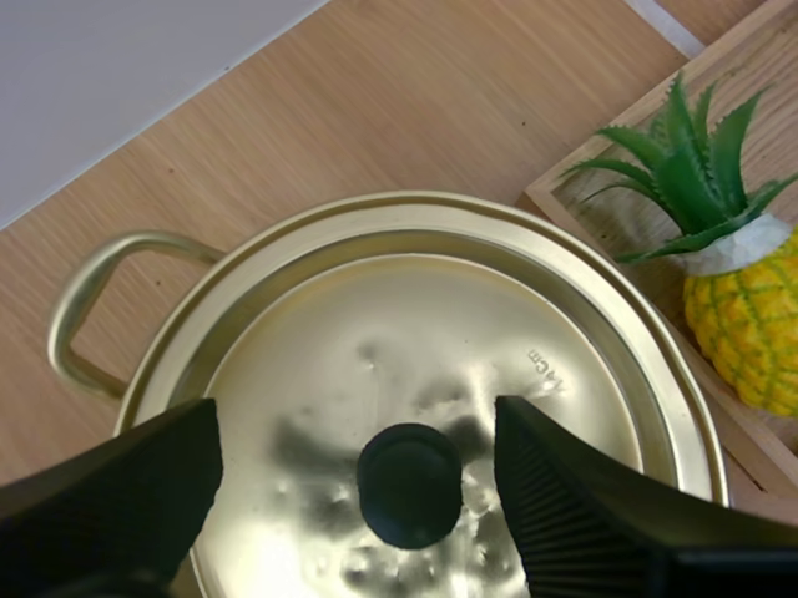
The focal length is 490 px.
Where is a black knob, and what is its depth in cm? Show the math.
Pixel: (408, 466)
Edges: (407, 423), (411, 548)
Span in pixels = √((411 − 407)² + (548 − 423)²) = 125 px
Actual span ≈ 3.0 cm
Depth = focal length × actual span ÷ span in pixels = 490 × 3.0 ÷ 125 = 11.8 cm
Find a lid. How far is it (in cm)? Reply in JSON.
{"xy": [378, 312], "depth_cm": 14.6}
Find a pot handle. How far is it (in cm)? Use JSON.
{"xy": [81, 292], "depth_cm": 12.9}
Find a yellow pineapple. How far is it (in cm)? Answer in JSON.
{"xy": [738, 249], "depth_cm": 16.2}
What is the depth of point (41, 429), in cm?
20.9
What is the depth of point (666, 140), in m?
0.168
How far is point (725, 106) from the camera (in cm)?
22.6
